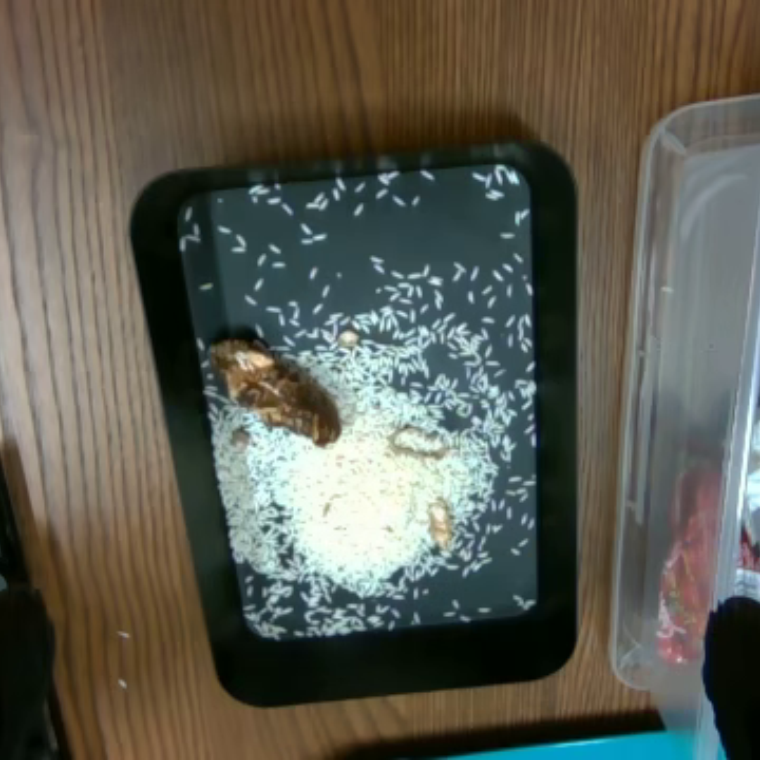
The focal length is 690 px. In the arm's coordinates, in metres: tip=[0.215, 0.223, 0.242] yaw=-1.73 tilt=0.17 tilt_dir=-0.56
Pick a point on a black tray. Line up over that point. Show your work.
Black tray: pixel (509, 647)
Where the gripper would land: (348, 300)
Gap right in the picture ~ 0.092 m
Gap up in the picture ~ -0.201 m
Picture right, in the arm's axes = (cos(yaw), sin(yaw)) = (cos(-1.73), sin(-1.73)) = (-0.159, -0.987)
Picture up, in the arm's axes = (-sin(yaw), cos(yaw)) = (0.987, -0.159)
Move = gap right * picture right + gap up * picture up = 0.092 * (-0.159, -0.987) + (-0.201) * (0.987, -0.159) = (-0.213, -0.059) m
Target = tip + move = (0.215, 0.223) + (-0.213, -0.059) = (0.002, 0.164) m
Distance to move = sqrt((-0.213)**2 + (-0.059)**2) = 0.221 m
Lined up before the move (within 0.02 m)? 0.221 >= 0.02, so no
